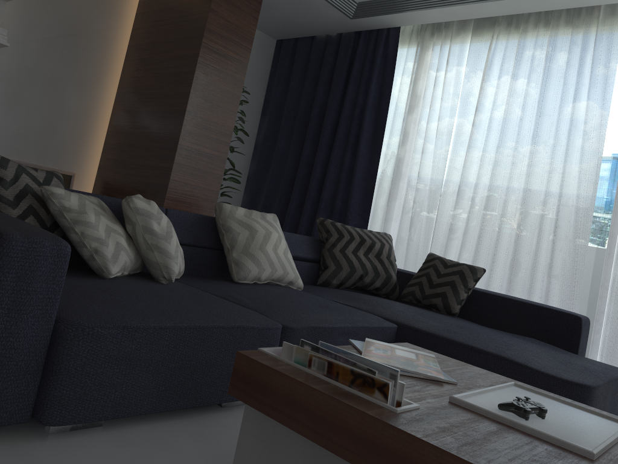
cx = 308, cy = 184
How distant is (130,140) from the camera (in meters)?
4.16

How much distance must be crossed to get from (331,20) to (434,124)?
1.39 meters

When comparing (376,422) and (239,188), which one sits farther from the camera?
(239,188)

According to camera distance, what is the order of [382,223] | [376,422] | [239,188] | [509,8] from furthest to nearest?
[239,188] > [382,223] > [509,8] > [376,422]

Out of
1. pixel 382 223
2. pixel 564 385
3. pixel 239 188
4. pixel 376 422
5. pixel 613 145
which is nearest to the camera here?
pixel 376 422

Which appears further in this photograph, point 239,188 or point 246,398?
point 239,188

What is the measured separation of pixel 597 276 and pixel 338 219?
2091 mm

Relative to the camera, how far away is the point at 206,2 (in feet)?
12.7

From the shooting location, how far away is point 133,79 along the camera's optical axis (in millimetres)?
4319

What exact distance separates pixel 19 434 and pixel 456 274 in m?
2.51

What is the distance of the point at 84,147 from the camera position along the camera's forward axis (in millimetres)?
4430

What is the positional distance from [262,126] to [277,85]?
46cm

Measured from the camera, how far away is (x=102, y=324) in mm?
1428

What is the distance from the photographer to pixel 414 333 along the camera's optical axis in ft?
8.34

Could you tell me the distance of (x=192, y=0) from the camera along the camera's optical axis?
3.99 meters

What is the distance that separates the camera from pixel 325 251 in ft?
11.3

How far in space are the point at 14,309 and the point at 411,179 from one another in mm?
3540

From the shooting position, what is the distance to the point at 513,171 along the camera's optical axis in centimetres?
390

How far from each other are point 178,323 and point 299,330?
0.56 metres

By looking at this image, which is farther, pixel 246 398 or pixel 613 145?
pixel 613 145

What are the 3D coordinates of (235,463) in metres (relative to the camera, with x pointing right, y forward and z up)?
(-0.18, 1.29, -0.67)

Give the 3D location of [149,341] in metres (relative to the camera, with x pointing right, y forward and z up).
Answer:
(-0.45, 1.52, -0.45)

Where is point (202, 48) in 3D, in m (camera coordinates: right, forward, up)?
(-0.76, 3.81, 0.97)
